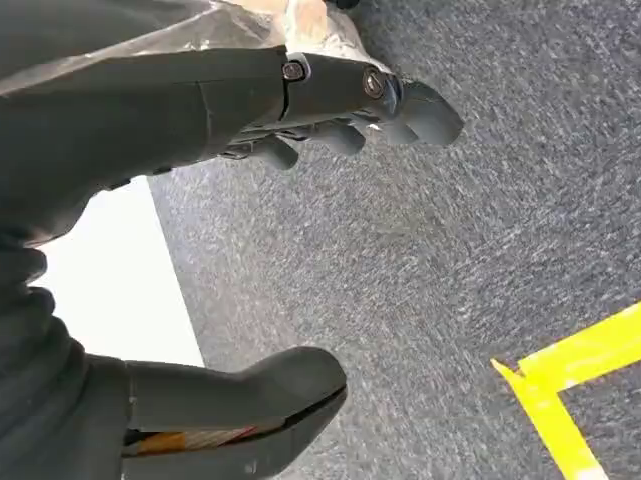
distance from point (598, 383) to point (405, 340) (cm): 35.4
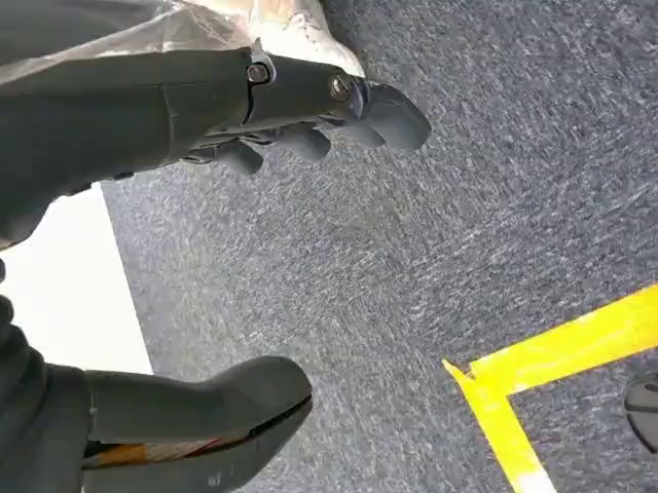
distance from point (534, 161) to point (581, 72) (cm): 11.9
